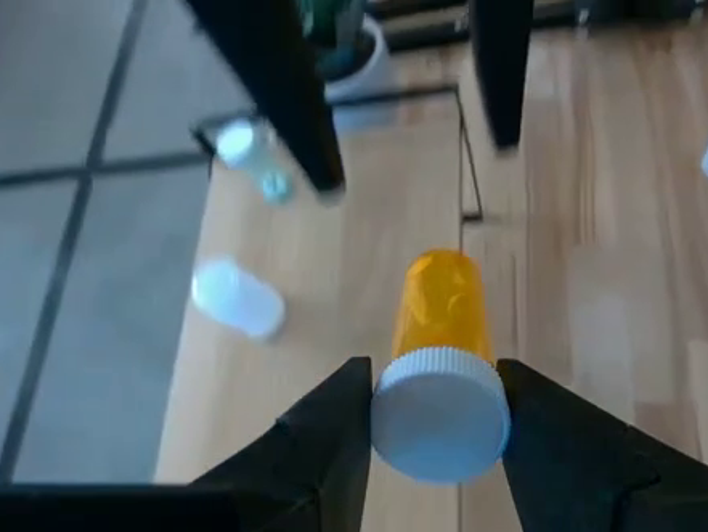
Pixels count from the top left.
Where would you grab the white bottle at (236, 298), its left or right side, to pull it in toward the middle of the image?

right

Is more or less of the white bottle at (236, 298) found on the photo's left half than on its right half?

more

Reading the photo row by row from the top, which of the white bottle at (236, 298) or the yellow bottle at (440, 409) would you reach first?

the white bottle

If a depth image from this camera shows near things brighter, would the yellow bottle at (440, 409) appear brighter than the white bottle at (236, 298)?

yes

